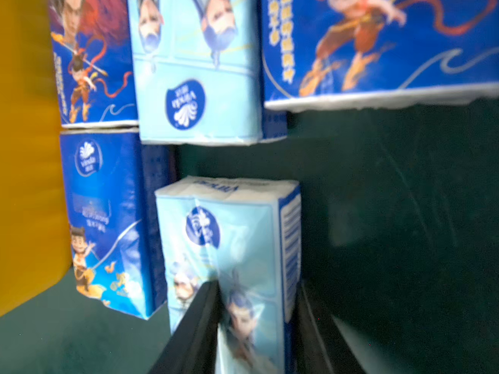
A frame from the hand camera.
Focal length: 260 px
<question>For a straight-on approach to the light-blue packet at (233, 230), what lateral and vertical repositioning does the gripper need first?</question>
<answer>Left by 0.5 centimetres, up by 3.0 centimetres.</answer>
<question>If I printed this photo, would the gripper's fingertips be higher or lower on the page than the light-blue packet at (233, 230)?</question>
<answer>Lower.</answer>
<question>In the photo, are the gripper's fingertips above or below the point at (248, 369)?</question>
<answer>Above.</answer>
